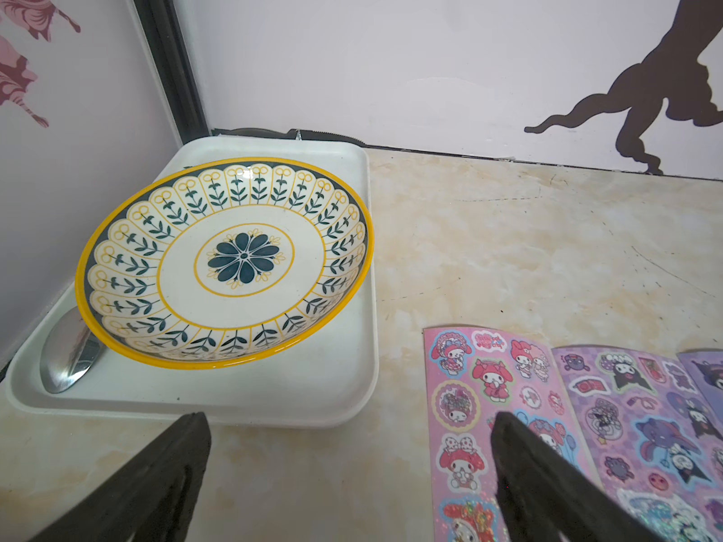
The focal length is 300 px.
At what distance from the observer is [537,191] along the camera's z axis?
348mm

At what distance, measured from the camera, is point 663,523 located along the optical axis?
0.157m

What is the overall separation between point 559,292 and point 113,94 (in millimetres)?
466

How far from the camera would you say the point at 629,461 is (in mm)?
173

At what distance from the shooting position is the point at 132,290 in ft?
0.629

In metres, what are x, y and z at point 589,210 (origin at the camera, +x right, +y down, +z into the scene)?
(0.238, -0.060, 0.333)

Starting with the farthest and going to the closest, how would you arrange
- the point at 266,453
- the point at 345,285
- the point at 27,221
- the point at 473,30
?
the point at 473,30 → the point at 27,221 → the point at 345,285 → the point at 266,453

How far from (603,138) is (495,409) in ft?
1.336

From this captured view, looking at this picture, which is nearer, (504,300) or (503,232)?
(504,300)

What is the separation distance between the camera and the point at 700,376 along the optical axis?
0.700 feet

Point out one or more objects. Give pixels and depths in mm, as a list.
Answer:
- white tray (328, 375): 183 mm
- patterned plate (224, 262): 228 mm
- spoon (67, 351): 172 mm

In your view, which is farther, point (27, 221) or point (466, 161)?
point (466, 161)

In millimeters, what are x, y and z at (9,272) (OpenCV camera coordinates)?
(-281, 1, 223)

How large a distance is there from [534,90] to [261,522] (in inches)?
18.86

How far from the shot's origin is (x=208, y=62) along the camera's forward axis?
1.251ft

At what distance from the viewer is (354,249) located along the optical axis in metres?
0.224

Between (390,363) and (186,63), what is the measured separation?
42.1cm

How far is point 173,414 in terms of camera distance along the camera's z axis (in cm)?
15.6
